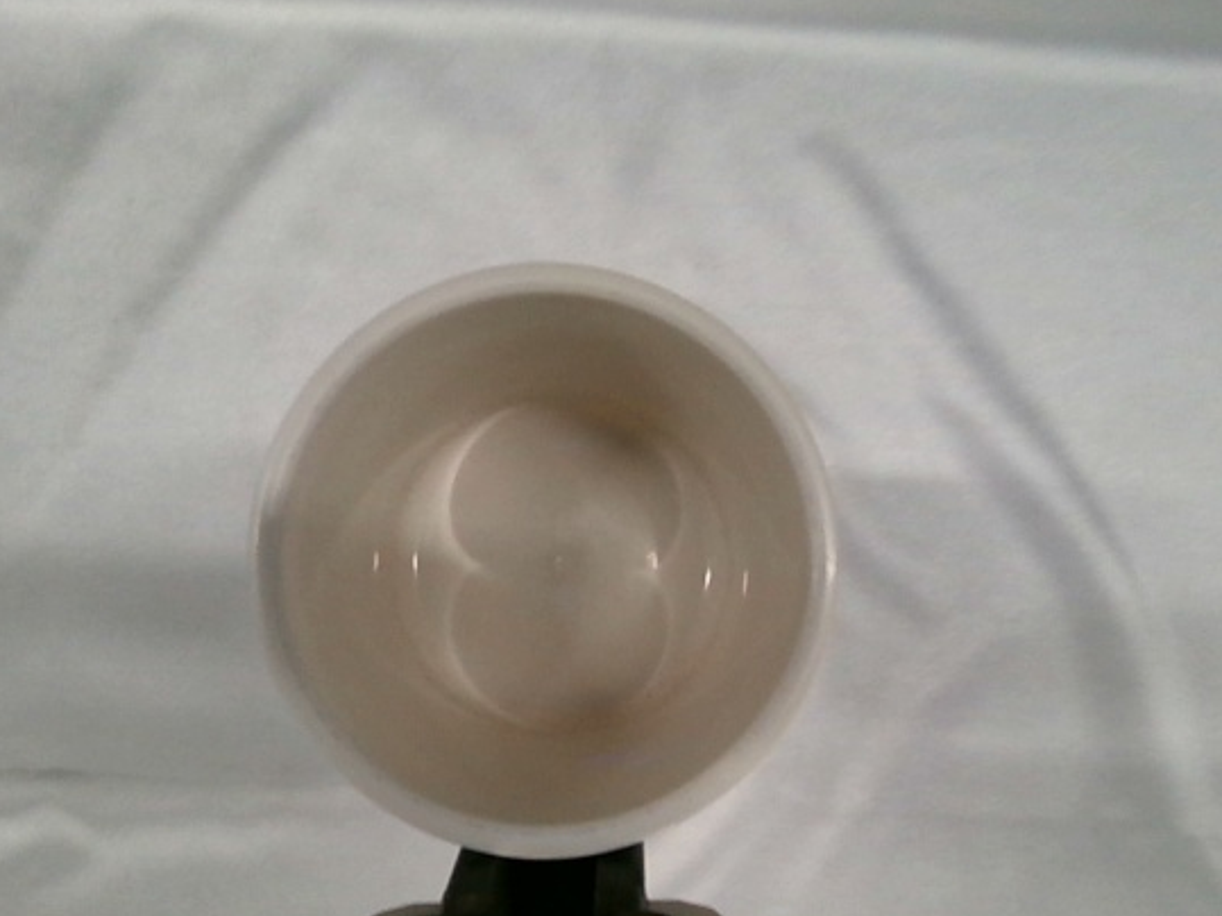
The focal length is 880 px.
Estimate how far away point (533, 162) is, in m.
0.34
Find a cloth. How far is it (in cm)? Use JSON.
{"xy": [1019, 232], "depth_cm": 32.9}
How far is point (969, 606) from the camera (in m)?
0.34
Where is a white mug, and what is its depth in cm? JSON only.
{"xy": [545, 543], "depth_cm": 19.6}
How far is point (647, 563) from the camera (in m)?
0.20
